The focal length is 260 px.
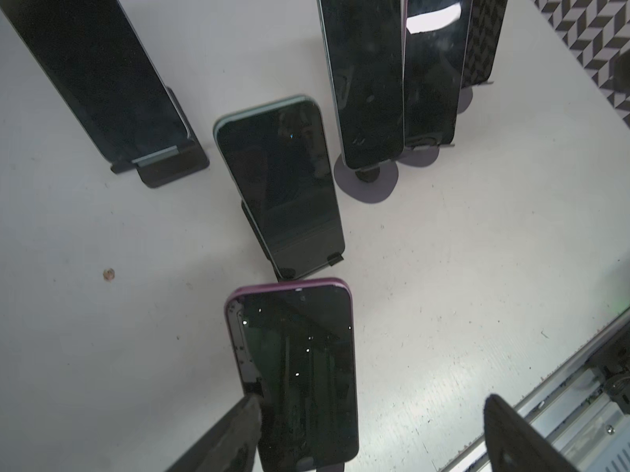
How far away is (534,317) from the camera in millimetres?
283

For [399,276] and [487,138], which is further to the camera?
[487,138]

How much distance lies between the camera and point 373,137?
0.282 metres

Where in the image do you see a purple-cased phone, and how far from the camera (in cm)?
(294, 368), 16.5 cm

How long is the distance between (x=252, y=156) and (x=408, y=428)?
0.279 meters

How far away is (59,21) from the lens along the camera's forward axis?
0.263m

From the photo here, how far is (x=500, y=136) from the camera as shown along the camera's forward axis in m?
0.380

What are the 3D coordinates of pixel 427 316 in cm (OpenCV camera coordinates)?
(13.2, 8.9, 28.7)

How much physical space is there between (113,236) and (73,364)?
4.63 inches

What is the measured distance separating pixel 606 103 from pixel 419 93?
16.76 inches

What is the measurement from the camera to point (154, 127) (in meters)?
0.291

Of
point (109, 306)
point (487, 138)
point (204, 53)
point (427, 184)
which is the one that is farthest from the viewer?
point (204, 53)

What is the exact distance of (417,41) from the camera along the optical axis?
274mm

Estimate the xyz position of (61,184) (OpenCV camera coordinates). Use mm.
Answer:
(-264, -48, 349)

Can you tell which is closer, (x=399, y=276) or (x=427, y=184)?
(x=399, y=276)

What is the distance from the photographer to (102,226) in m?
0.332

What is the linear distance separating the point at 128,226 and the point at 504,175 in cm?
48.3

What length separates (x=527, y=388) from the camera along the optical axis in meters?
0.255
